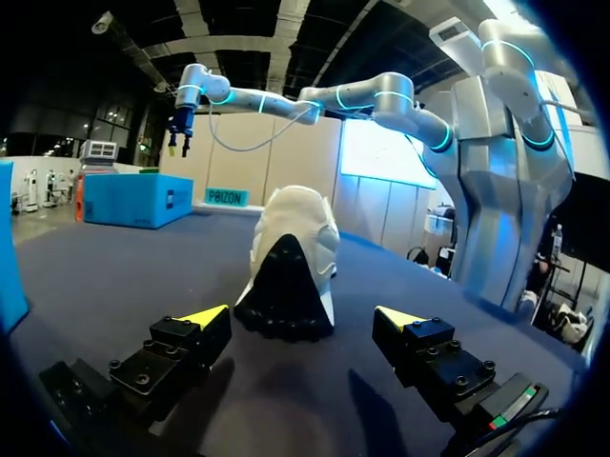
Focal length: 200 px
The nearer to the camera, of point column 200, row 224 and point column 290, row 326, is point column 290, row 326.
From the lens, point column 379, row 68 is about 350 centimetres away.
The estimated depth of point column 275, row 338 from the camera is 15 centimetres.
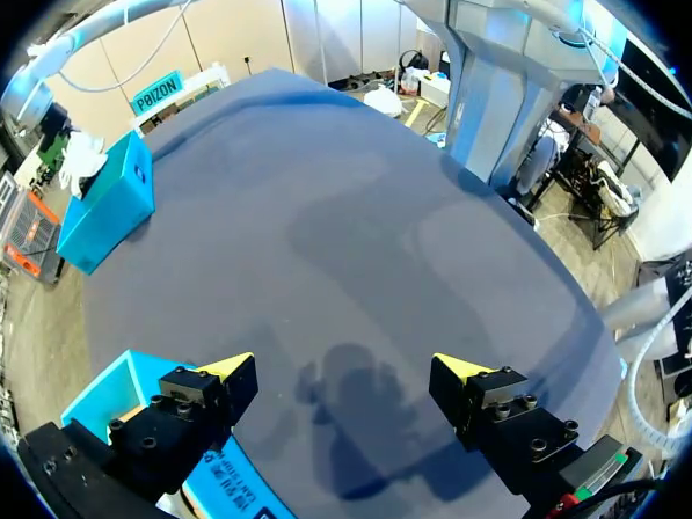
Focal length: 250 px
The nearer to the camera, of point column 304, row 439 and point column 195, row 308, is point column 304, row 439.
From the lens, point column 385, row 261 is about 37 centimetres away.
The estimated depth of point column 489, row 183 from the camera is 81 centimetres.
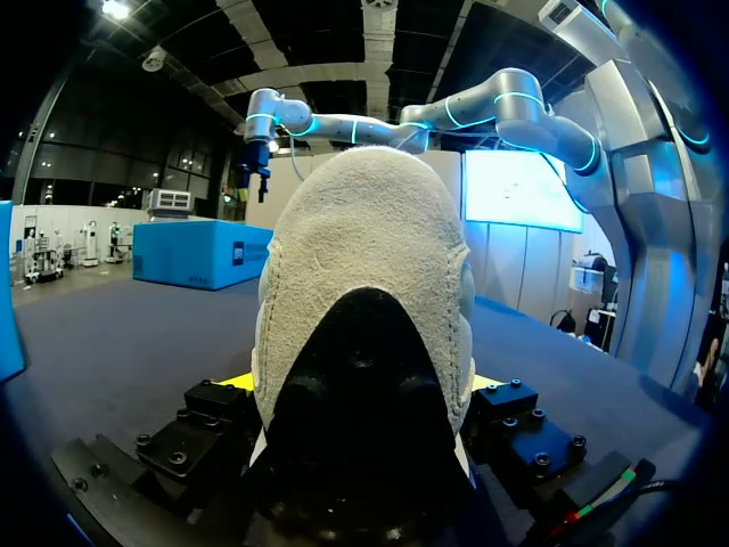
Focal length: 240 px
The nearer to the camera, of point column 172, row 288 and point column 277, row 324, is point column 277, row 324.
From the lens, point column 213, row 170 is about 513 centimetres away.
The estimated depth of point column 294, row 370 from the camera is 6 centimetres.
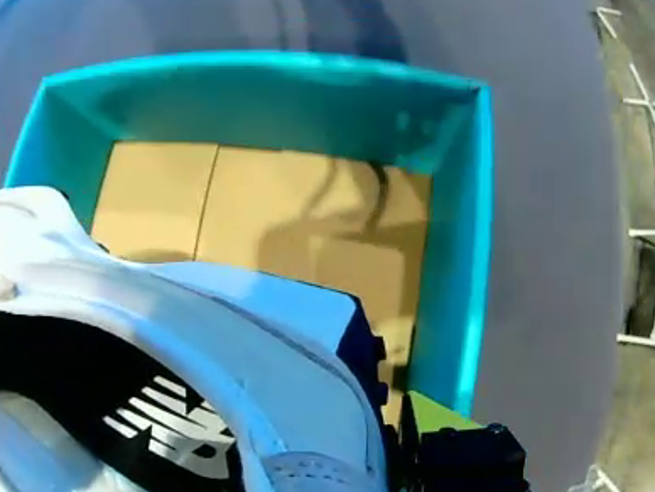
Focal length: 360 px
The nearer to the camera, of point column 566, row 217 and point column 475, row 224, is point column 475, row 224.
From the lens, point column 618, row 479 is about 88 centimetres away.
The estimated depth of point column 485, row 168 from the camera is 18 centimetres.
